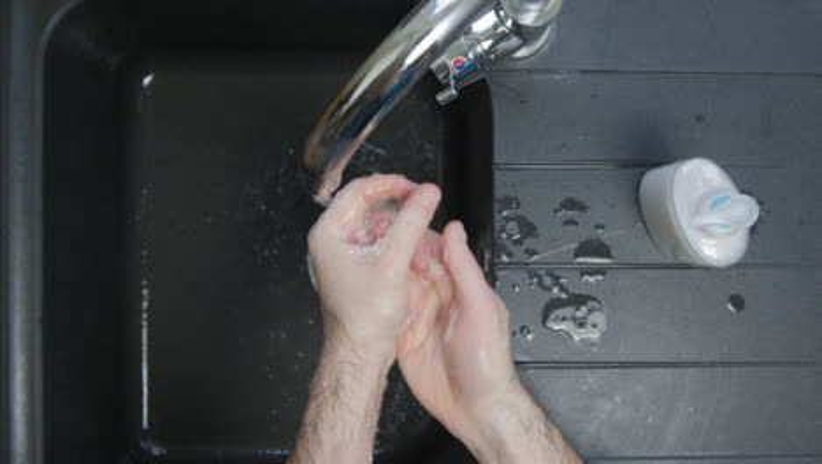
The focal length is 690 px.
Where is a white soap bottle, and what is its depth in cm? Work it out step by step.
Pixel: (698, 213)
Edges: (645, 176), (747, 248)
Size in the image = √((747 - 645)² + (248 - 176)²) = 125 px
True size ≈ 10.5 cm
Depth = focal length · true size / size in the image = 690 · 10.5 / 125 = 58.0 cm
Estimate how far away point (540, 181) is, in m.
0.641
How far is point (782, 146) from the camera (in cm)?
65.5
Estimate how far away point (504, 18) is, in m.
0.551
